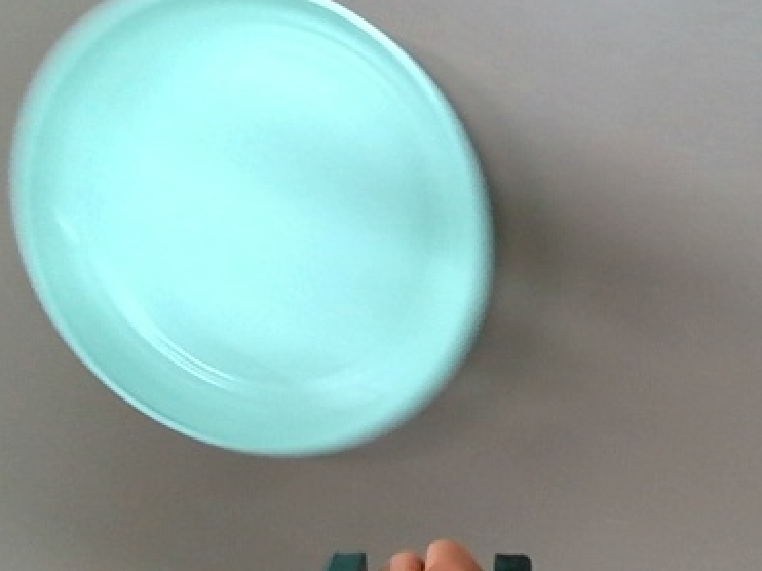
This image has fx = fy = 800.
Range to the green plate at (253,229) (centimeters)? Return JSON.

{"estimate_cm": 34.4}

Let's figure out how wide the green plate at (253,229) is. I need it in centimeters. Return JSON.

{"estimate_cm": 20.1}

